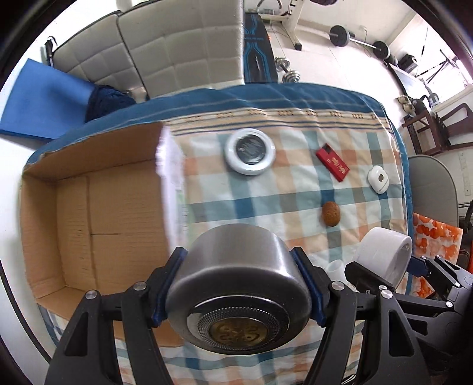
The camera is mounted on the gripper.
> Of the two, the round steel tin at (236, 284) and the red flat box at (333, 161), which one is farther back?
red flat box
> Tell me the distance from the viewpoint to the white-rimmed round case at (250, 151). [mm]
275
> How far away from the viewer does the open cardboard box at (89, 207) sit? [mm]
253
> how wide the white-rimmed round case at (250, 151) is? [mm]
80
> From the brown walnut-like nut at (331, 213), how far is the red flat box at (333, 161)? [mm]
91
